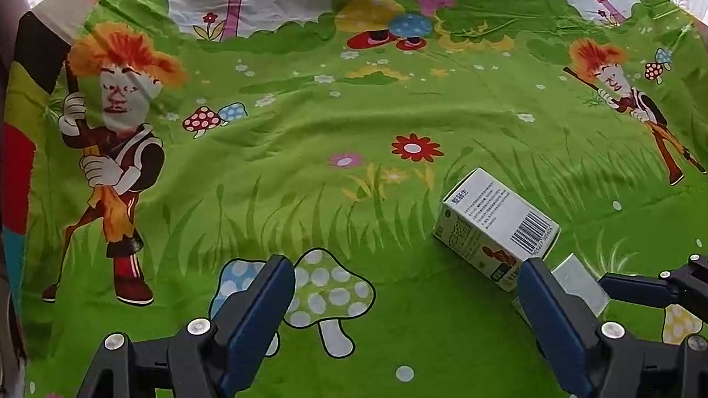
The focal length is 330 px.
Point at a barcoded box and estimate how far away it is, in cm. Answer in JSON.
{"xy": [489, 225], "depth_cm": 18.5}
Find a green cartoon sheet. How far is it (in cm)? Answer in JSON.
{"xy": [252, 93], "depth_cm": 29.8}
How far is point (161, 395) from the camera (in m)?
0.113
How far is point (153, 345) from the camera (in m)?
0.061
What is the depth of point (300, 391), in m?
0.145
